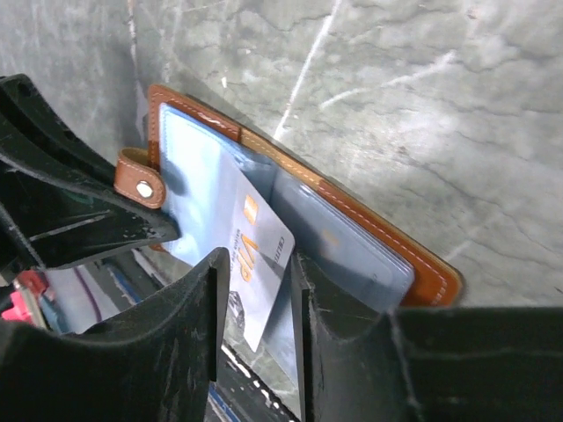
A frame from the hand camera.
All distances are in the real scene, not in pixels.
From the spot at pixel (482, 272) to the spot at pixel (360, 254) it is 38 mm.
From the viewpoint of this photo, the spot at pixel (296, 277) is 121 mm away.
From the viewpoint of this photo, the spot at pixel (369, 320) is 77 mm away.
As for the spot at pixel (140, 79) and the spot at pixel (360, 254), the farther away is the spot at pixel (140, 79).
